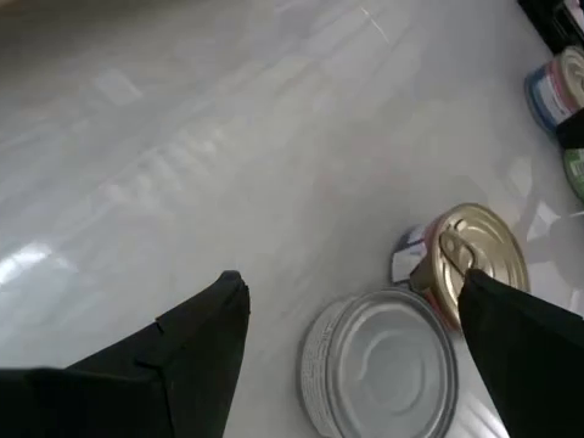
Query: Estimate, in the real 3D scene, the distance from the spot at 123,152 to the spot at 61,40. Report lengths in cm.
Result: 6.3 centimetres
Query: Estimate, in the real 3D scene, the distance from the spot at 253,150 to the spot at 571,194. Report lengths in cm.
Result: 35.9 centimetres
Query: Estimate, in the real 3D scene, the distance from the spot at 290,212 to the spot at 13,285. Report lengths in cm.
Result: 13.3 centimetres
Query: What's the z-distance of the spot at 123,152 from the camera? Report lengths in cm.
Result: 19.7 centimetres
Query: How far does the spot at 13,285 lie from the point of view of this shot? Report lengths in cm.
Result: 16.2 centimetres
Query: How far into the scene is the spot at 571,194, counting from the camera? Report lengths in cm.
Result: 39.7 centimetres
